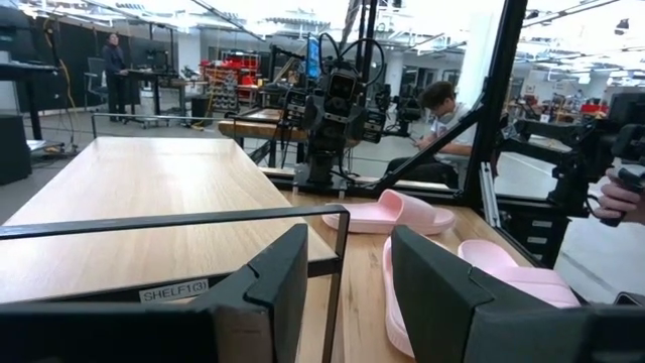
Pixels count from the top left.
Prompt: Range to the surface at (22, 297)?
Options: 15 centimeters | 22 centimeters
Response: 15 centimeters

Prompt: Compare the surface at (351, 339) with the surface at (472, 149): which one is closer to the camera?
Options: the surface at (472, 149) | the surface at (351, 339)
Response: the surface at (351, 339)

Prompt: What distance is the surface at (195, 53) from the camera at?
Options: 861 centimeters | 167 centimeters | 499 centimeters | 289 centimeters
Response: 499 centimeters

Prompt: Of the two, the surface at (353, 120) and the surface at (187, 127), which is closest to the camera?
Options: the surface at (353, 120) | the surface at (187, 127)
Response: the surface at (353, 120)

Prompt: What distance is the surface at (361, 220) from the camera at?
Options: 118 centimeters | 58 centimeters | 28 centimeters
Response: 58 centimeters

